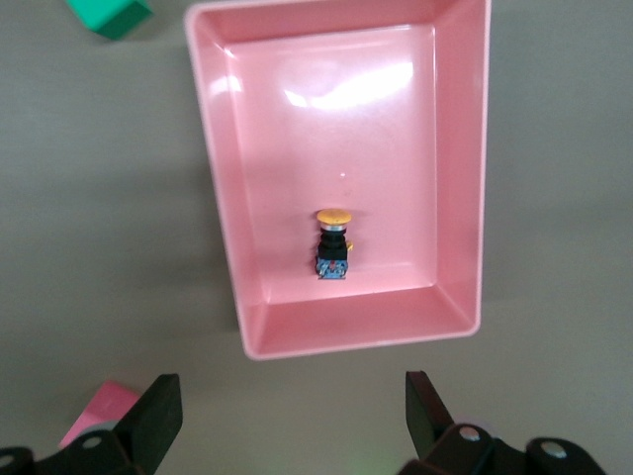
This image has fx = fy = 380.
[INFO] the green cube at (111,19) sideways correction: 175 millimeters left.
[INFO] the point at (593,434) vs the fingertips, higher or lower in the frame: Lower.
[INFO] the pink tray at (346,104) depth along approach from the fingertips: 270 millimeters.
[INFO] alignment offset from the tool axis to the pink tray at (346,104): 43 millimeters right, 175 millimeters up.
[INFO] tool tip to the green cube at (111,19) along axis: 209 millimeters.
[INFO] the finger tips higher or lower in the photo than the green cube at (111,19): Lower.
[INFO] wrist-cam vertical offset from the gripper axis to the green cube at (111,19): 236 millimeters up.
